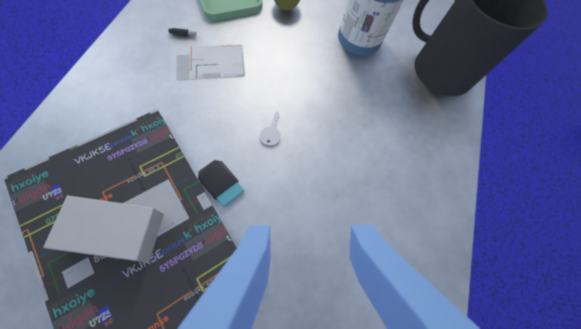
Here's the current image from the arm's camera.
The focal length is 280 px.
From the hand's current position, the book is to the left.
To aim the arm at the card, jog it 113 millimeters left and 107 millimeters up.
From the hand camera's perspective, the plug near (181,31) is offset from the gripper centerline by 146 millimeters up.
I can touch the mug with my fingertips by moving 190 millimeters right, 123 millimeters up and 204 millimeters forward.
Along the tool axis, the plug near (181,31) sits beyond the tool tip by 283 millimeters.
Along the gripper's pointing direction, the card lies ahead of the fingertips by 265 millimeters.
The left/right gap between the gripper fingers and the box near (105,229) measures 167 millimeters left.
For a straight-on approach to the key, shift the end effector 31 millimeters left and 22 millimeters up.
